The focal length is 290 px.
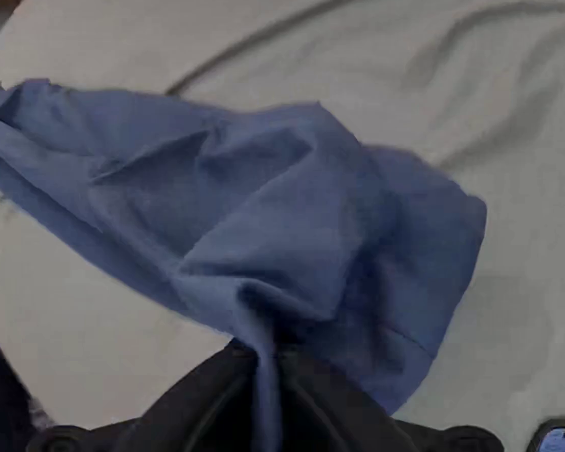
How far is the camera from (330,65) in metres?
0.199

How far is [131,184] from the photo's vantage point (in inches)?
7.65

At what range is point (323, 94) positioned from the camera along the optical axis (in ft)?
0.638

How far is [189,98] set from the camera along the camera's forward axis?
0.220 m

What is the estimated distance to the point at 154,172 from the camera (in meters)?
0.192

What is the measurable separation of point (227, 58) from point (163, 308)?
8.32 inches

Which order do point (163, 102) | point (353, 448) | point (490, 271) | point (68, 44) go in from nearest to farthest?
point (353, 448) → point (490, 271) → point (163, 102) → point (68, 44)

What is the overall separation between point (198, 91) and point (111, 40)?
20.7cm

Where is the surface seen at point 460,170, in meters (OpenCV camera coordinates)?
(0.118, -0.035, 0.167)

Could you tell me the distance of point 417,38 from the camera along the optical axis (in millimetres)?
191

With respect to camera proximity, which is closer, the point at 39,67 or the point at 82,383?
the point at 82,383

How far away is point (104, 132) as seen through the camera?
20.9 centimetres

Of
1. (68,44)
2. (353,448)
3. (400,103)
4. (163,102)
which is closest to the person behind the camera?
(353,448)

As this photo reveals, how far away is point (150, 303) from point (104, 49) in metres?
0.328

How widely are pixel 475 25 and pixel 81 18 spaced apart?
0.579 m

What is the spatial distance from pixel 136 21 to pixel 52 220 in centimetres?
27.0

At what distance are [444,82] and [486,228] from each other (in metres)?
0.111

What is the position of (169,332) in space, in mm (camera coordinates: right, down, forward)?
(-76, 74, 179)

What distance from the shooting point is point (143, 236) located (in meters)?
0.187

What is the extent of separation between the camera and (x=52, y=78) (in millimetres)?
296

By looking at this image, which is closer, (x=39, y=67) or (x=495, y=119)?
(x=495, y=119)

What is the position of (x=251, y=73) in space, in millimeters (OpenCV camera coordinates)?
(-25, -124, 213)
